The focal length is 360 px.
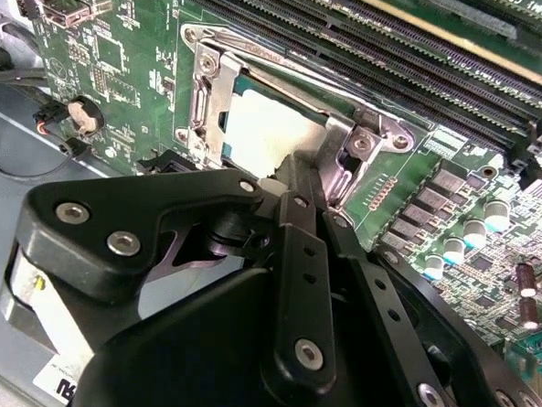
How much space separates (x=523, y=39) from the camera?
9.7 centimetres

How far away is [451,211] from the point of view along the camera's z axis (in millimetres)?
147

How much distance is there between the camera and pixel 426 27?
10.5cm

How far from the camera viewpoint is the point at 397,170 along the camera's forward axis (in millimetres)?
147

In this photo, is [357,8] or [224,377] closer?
[224,377]

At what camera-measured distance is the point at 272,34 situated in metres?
0.128

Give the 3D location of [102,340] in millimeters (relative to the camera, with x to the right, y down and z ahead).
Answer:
(-31, 25, 66)

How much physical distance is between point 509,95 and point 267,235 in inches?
3.42

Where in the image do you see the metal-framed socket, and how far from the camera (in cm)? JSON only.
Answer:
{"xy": [210, 91], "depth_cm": 15.6}

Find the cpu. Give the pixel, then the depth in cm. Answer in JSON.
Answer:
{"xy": [260, 133], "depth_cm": 15.6}

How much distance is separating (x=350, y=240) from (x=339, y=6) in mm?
76

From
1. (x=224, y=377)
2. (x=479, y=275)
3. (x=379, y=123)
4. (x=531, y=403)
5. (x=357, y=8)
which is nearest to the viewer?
(x=224, y=377)

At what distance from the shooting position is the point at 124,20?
15.8cm

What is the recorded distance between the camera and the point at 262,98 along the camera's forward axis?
0.143 metres

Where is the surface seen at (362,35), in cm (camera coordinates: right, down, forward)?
(3.0, -5.4, 11.5)

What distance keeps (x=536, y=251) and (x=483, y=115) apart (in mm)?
64

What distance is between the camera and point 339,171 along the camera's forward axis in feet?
0.486

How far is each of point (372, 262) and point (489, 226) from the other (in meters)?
0.054

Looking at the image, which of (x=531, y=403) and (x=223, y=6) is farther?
(x=223, y=6)
